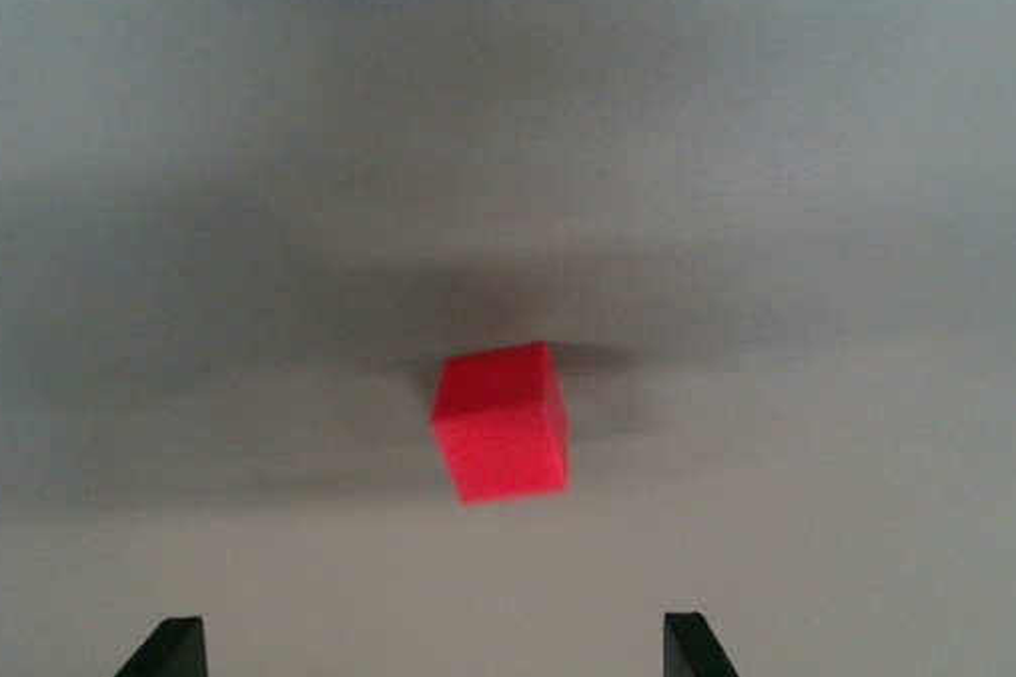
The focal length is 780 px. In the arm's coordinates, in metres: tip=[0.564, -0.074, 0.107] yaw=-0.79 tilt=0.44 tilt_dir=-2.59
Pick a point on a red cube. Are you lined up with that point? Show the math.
Red cube: pixel (497, 419)
Where the gripper would land: (480, 388)
Offset right in the image ≈ 0.006 m
Offset up in the image ≈ -0.004 m
Image right, in the arm's axes = (cos(yaw), sin(yaw)) = (cos(-0.79), sin(-0.79)) = (0.704, -0.710)
Image up, in the arm's axes = (-sin(yaw), cos(yaw)) = (0.710, 0.704)
Move = offset right · image right + offset up · image up = 0.006 · (0.704, -0.710) + (-0.004) · (0.710, 0.704) = (0.001, -0.007) m
New position = tip + move = (0.564, -0.074) + (0.001, -0.007) = (0.565, -0.081) m
Length of the move = √(0.001² + (-0.007)²) = 0.007 m
Lined up (within 0.02 m)? 0.007 < 0.02, so yes
